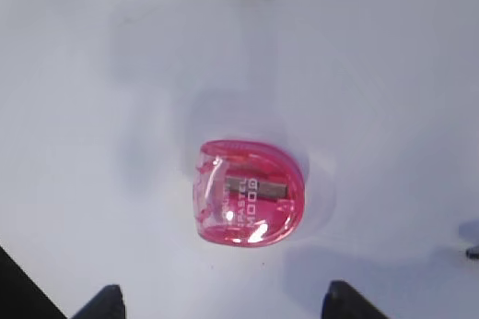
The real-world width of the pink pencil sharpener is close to 0.040 metres.
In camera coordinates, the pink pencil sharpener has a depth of 0.161 metres.
